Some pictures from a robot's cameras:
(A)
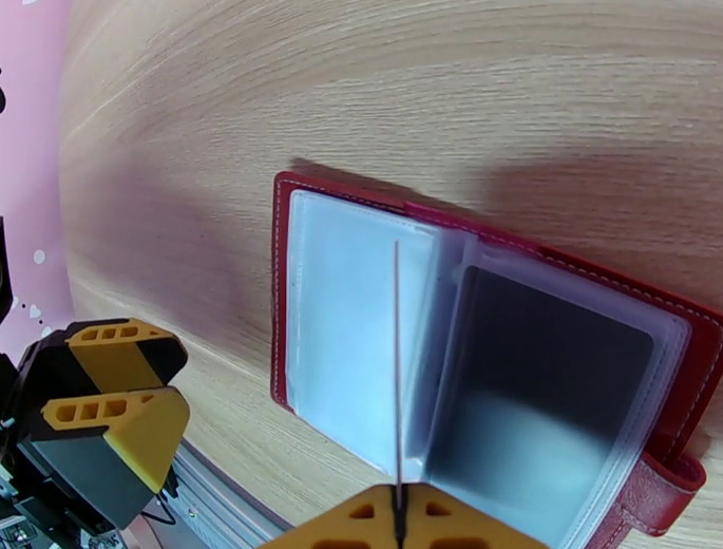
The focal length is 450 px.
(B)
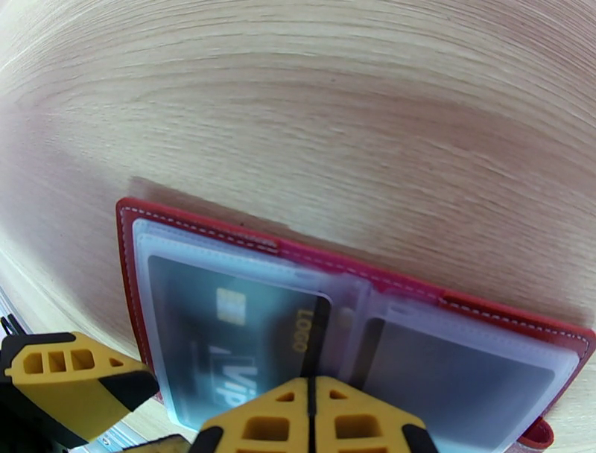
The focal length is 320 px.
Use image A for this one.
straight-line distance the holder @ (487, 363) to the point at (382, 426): 5 cm
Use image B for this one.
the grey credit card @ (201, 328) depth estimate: 9 cm
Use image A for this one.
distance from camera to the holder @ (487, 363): 11 cm
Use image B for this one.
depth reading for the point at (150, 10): 7 cm
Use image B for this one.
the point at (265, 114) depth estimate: 7 cm
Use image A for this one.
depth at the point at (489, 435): 11 cm
